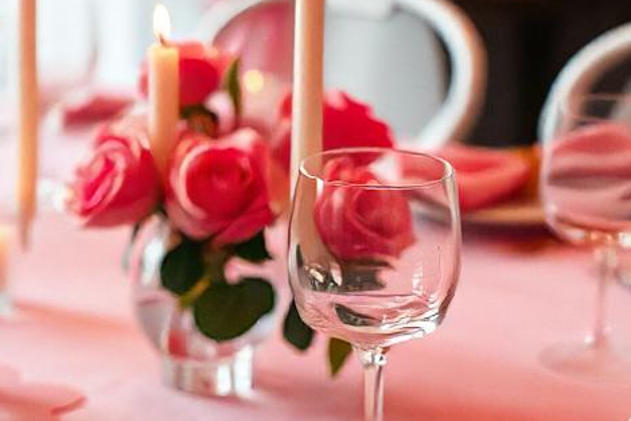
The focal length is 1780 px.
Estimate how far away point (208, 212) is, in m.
1.26
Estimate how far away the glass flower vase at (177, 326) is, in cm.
132.5
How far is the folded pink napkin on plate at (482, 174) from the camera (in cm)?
170.8
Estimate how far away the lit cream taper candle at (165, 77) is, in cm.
125.3
